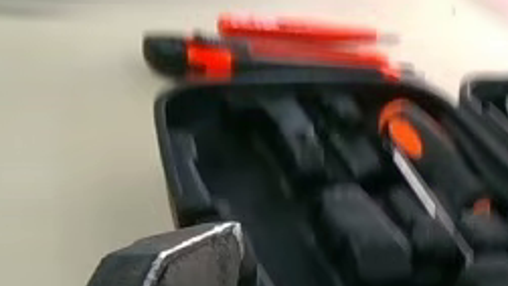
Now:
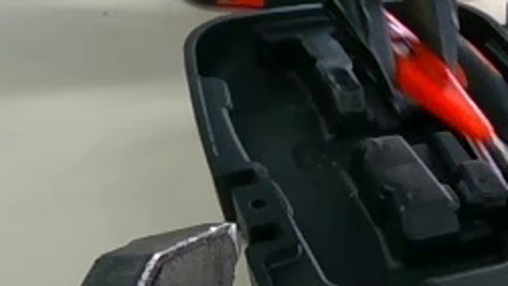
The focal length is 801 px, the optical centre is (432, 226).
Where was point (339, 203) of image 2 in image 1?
[297, 249]
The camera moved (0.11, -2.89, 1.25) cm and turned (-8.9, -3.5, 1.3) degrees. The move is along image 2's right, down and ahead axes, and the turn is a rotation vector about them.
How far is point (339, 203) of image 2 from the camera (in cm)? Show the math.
Match in image 1: (297, 249)
Lens distortion: small
Corrected for the turn = (297, 249) rotated by (8.9, 3.5, -1.3) degrees = (345, 127)
Disparity in y = 127 - 203 = -76 px
Pixels from centre = 127 - 226 = -99 px
Depth = (focal length * move down - pixels from centre * move ahead) / disparity = (801 * (-2.89) - (-99) * 1.25) / (-76) = (-2314.89 - (-123.75)) / (-76) = -2191.14 / (-76) = 28.8 cm
